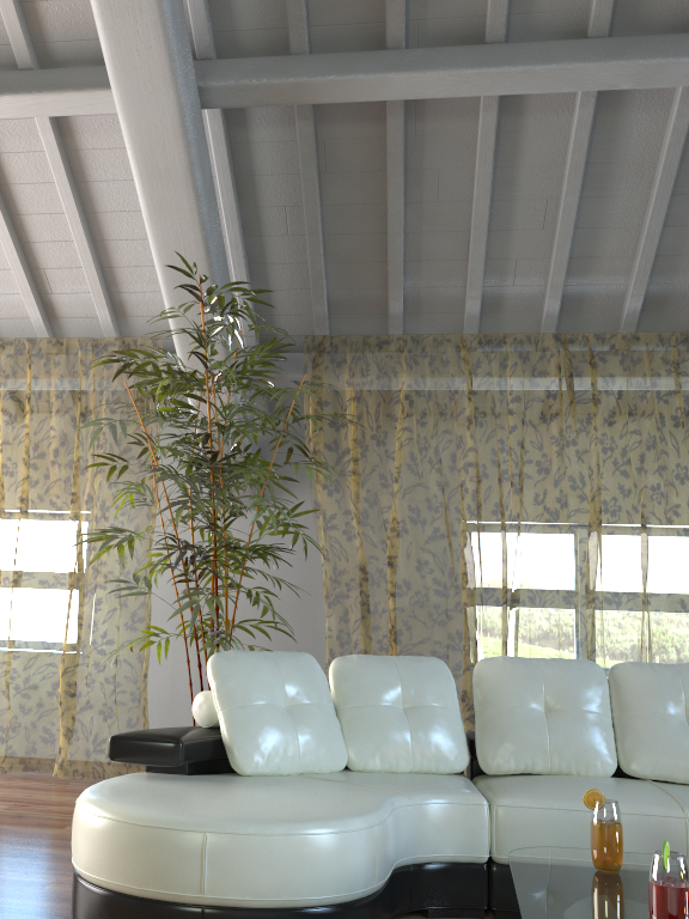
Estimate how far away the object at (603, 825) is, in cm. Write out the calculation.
Edges: (598, 790), (610, 872)
Physical size: about 20.3 cm
Size in pixels = sqrt((610 - 598)^2 + (872 - 790)^2) = 83 px
Focal length: about 1060 px
Depth = focal length * physical size / size in pixels = 1060 * 20.3 / 83 = 259.3 cm
